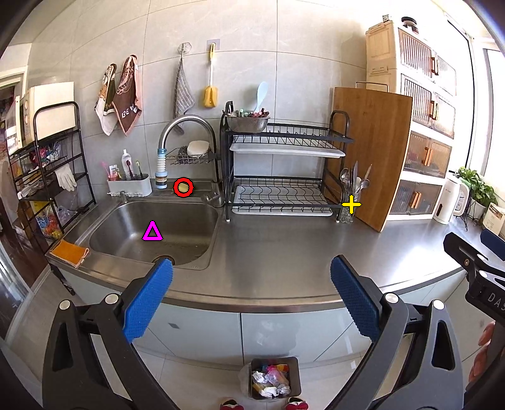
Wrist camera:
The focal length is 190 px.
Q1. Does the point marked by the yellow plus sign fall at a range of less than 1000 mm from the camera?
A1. yes

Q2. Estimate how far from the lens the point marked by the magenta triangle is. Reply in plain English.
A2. About 876 mm from the camera.

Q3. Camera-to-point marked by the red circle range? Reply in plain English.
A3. The depth is 822 mm.

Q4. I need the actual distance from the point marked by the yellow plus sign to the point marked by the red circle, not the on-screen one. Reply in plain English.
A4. Just about 686 mm.

